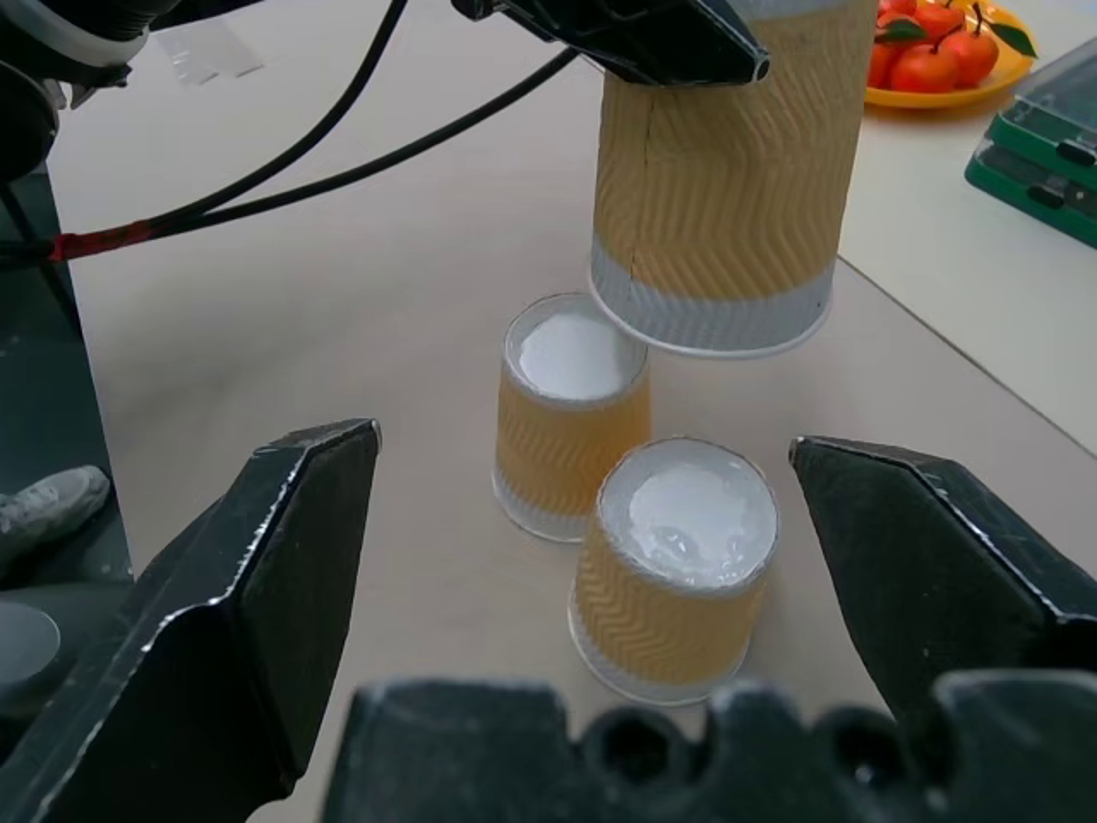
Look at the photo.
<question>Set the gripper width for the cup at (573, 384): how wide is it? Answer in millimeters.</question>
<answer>Roughly 55 millimeters</answer>
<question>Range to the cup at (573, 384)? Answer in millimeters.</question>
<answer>Roughly 231 millimeters</answer>
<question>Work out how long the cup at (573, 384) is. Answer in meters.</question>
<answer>Roughly 0.099 meters</answer>
